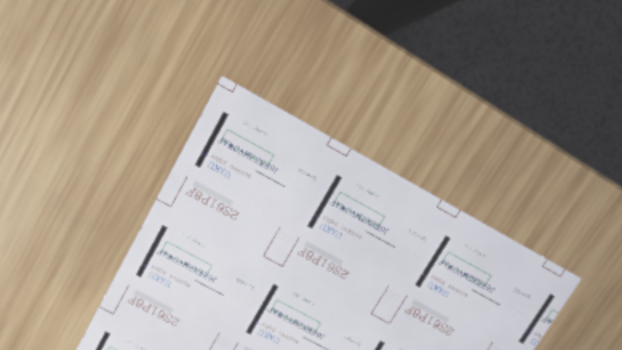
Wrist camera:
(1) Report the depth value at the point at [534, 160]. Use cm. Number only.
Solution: 31.6
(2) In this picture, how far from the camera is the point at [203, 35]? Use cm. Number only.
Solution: 29.0
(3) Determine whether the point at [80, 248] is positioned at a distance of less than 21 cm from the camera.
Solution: nope
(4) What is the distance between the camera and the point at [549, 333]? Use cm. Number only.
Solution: 32.8
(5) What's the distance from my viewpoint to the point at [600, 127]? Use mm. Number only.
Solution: 1305
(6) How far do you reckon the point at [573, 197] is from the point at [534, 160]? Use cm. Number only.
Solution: 2.8
